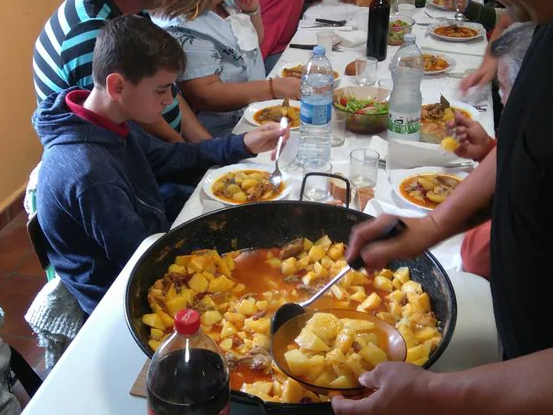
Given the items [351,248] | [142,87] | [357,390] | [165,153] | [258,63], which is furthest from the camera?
[258,63]

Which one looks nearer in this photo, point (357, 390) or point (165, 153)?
point (357, 390)

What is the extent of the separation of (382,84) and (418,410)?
183 cm

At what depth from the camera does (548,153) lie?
858 millimetres

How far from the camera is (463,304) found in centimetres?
136

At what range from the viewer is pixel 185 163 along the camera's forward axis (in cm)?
212

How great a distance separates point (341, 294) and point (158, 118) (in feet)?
3.72

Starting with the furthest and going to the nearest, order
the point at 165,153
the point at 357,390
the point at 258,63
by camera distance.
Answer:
the point at 258,63, the point at 165,153, the point at 357,390

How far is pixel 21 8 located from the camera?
10.3ft

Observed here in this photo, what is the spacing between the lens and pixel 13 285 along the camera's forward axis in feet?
9.16

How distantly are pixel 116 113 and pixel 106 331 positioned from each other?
689 millimetres

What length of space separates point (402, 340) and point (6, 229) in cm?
247

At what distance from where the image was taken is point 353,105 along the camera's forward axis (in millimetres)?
2161

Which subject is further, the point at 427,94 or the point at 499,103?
the point at 499,103

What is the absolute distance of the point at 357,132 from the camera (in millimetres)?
2142

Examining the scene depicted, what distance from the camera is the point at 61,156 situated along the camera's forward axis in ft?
5.50

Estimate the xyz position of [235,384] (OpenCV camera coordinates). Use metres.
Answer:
(-0.07, 0.28, 1.16)

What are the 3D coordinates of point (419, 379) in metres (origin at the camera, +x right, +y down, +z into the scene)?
(0.17, 0.21, 0.89)

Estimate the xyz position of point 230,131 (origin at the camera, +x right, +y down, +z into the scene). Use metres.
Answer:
(-0.18, -0.30, 2.80)

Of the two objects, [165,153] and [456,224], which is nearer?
[456,224]

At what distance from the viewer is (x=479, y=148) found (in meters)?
1.86

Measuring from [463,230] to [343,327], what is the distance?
313 millimetres

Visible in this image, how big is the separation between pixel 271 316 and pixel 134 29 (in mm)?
851
